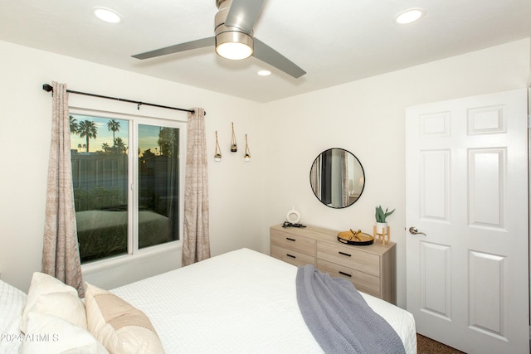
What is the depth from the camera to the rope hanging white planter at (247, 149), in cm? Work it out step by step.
Edges: (247, 134), (245, 161)
Actual span across the view ≈ 39.4 cm
Apparent span = √((247 − 245)² + (161 − 134)²) = 27 px
Focal length ≈ 260 px
Depth = focal length × actual span / apparent span = 260 × 39.4 / 27 = 379.4 cm
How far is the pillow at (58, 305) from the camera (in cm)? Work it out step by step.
Edges: (21, 318), (86, 318)
Actual span across the view ≈ 30.1 cm
Apparent span = 86 − 21 = 65 px
Depth = focal length × actual span / apparent span = 260 × 30.1 / 65 = 120.4 cm
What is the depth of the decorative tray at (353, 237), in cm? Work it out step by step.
Edges: (336, 236), (374, 238)
Actual span across the view ≈ 39.8 cm
Apparent span = √((374 − 336)² + (238 − 236)²) = 38 px
Depth = focal length × actual span / apparent span = 260 × 39.8 / 38 = 272.3 cm
